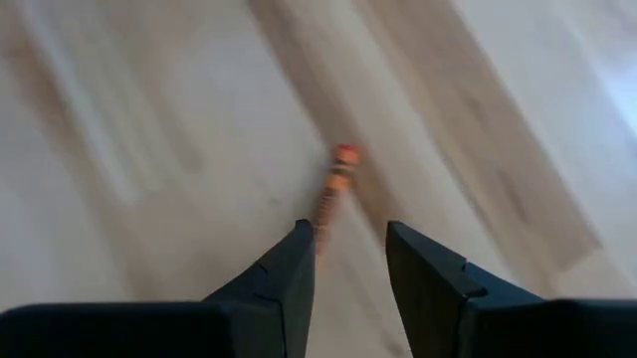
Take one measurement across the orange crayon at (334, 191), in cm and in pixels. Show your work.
Real size: about 4.4 cm
Opposite edges: (316, 247), (350, 145)
Size in pixels = sqrt((350 - 316)^2 + (247 - 145)^2) = 108 px
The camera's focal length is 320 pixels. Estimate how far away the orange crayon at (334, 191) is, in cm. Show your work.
Distance from the camera = focal length * real size / size in pixels = 320 * 4.4 / 108 = 13.0 cm
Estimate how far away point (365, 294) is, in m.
0.132
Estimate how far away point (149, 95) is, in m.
0.136
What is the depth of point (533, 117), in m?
0.145
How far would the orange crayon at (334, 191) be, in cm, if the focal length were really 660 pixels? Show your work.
Distance from the camera = focal length * real size / size in pixels = 660 * 4.4 / 108 = 26.9 cm
